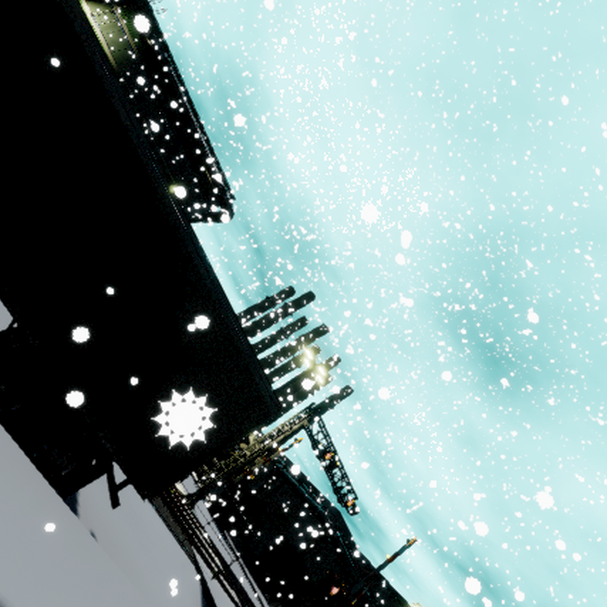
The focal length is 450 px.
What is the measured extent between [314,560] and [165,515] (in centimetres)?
3871

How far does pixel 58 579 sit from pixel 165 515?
11258 millimetres

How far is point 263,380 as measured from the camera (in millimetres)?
8607

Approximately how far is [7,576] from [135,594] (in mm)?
3739

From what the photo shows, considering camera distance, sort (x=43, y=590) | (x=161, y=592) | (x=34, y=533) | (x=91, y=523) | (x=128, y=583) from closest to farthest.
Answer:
(x=43, y=590) → (x=34, y=533) → (x=128, y=583) → (x=91, y=523) → (x=161, y=592)

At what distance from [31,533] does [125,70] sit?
37700mm

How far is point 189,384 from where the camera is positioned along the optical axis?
7975 mm

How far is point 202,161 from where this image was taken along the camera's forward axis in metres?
37.5

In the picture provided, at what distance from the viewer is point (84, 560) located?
580 centimetres

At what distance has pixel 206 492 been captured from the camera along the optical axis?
24737mm

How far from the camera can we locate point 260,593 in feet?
137

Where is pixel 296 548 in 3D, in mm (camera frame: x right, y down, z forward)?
(-584, 25293, 45312)

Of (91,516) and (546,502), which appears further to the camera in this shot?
(91,516)

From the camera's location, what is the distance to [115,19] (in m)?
35.0

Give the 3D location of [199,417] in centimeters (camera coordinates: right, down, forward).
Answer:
(-30, 35, 136)

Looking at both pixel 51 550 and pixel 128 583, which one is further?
pixel 128 583

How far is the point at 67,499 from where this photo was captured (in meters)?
8.41

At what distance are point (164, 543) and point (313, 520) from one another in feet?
130

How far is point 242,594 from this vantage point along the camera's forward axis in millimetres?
22964

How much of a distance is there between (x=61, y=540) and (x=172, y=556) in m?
8.92

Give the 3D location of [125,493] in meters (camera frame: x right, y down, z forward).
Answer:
(-4.79, 5.26, 12.51)

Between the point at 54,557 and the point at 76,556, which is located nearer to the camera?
the point at 54,557

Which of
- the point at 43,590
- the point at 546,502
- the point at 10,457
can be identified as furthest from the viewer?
the point at 10,457
